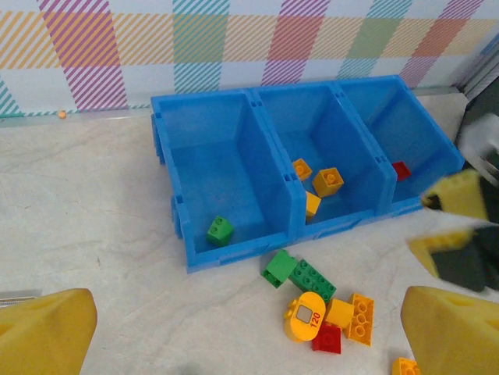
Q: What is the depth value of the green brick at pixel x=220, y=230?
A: Estimated at 0.438 m.
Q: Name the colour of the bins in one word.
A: Blue
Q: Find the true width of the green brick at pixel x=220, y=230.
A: About 0.037 m across.
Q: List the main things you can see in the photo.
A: Bins, toy bricks, patterned fabric, gripper fingers
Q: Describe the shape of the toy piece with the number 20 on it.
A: It is round with a flat face.
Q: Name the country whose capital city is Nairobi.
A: Kenya
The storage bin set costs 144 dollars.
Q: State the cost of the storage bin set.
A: The storage bin set costs 144 dollars.
